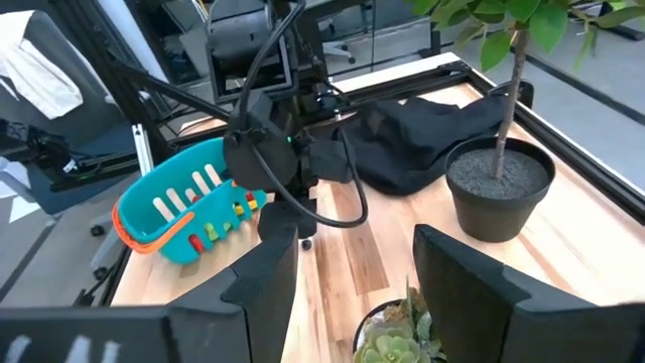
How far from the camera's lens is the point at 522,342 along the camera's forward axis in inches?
2.17

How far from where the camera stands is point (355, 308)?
0.400 m

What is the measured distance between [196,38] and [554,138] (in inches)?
53.71

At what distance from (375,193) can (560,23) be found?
1.200 feet

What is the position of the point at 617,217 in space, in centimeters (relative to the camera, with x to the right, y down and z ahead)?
(37.1, 4.5, 41.5)

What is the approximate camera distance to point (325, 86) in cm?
76.4

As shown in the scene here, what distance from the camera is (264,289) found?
0.068 metres

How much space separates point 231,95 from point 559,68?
9.778ft

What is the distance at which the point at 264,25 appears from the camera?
0.968ft

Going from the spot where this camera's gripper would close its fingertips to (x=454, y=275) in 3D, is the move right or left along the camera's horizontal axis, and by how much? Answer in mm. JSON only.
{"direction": "right", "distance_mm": 19}

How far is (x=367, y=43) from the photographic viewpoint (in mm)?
3490

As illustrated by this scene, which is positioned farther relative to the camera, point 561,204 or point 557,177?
point 557,177

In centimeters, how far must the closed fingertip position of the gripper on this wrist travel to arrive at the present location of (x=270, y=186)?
18.6

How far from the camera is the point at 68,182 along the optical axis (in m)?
0.761

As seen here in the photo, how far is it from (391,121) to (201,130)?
0.507 meters

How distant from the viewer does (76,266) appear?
1834 mm

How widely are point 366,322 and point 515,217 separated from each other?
0.212 meters

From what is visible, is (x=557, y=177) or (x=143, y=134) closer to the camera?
(x=557, y=177)

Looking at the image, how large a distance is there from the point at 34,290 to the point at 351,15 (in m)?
3.487

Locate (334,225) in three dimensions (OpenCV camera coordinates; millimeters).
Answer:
(5, 44, 330)

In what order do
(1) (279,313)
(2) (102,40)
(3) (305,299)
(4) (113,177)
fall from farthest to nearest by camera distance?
(4) (113,177) > (2) (102,40) > (3) (305,299) > (1) (279,313)

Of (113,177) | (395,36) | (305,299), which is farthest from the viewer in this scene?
(395,36)

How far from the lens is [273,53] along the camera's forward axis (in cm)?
30.1

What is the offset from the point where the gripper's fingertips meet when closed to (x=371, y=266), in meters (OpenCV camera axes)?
(0.047, 0.095, 0.330)

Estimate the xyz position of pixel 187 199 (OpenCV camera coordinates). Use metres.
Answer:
(-0.258, 0.031, 0.597)

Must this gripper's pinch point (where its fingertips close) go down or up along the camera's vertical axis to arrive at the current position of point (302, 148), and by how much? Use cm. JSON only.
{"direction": "up", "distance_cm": 5.3}
